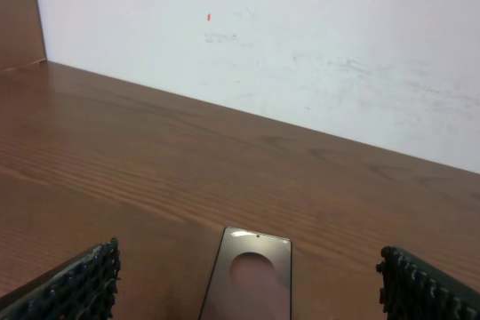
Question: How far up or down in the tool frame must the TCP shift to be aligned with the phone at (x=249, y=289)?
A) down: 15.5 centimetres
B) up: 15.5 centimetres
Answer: A

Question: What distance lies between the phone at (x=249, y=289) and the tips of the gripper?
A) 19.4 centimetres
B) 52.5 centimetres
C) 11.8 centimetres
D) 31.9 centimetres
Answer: A

